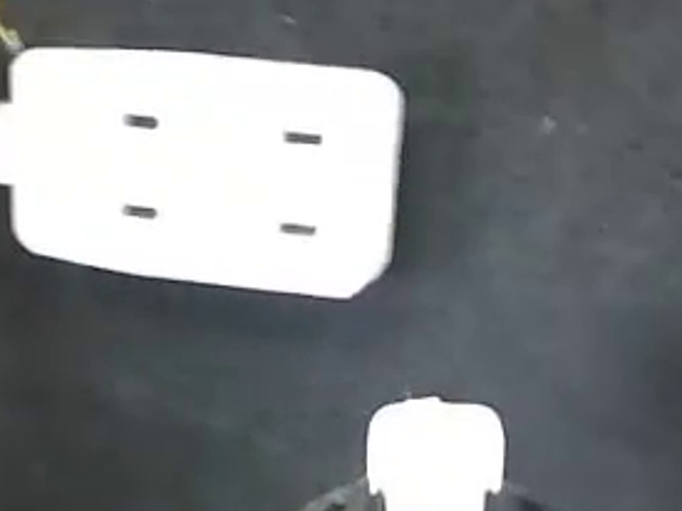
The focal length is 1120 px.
Is the surface at x=425, y=217 out past 200 mm from the camera? Answer yes or no.
Answer: No
Can you tell if the surface at x=3, y=298 is more than 300 mm away from the camera? Answer yes or no.
Answer: No
Which is closer to the camera if you compare the white outlet block at x=199, y=172 and the surface at x=207, y=413?
Answer: The white outlet block at x=199, y=172
